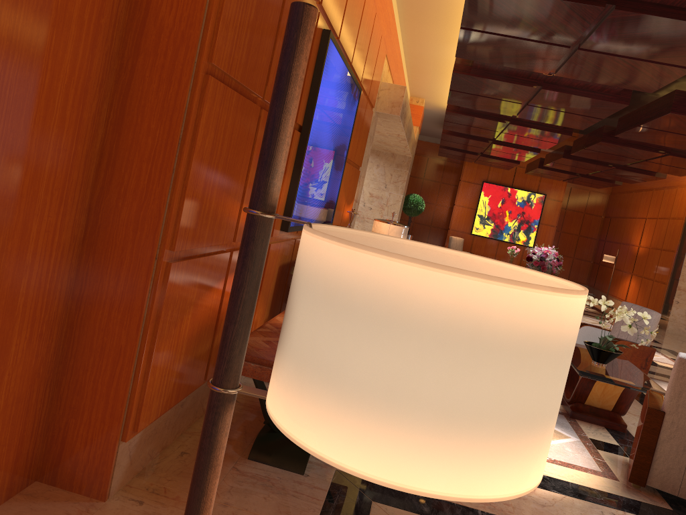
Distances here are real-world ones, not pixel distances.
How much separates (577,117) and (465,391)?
8852 millimetres

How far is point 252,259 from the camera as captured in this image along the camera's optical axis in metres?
0.63

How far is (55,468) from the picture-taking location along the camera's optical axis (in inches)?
99.5

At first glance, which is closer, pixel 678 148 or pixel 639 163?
pixel 678 148

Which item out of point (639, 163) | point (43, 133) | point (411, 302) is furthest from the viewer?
point (639, 163)

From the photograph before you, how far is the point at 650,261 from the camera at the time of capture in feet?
51.0

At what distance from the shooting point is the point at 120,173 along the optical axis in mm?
2442

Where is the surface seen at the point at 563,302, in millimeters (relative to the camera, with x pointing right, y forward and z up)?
(192, 517, -60)

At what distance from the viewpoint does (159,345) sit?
2575mm

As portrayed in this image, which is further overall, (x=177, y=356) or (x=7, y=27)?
(x=177, y=356)

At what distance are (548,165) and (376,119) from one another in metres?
7.51

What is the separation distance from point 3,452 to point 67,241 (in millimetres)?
840

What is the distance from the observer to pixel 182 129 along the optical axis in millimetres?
2428

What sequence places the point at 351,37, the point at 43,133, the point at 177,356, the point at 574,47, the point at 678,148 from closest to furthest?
the point at 43,133, the point at 177,356, the point at 351,37, the point at 574,47, the point at 678,148

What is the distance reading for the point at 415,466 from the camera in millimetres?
495

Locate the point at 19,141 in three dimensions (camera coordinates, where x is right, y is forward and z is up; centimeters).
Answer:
(-108, 198, 31)

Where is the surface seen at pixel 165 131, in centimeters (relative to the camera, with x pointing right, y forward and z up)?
(-72, 241, 42)

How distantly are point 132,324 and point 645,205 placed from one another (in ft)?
56.5

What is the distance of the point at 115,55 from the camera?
241 cm

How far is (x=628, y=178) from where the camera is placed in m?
13.9

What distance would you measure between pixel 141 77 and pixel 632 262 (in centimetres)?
1708

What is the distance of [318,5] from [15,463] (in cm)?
315

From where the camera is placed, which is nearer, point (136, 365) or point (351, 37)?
point (136, 365)
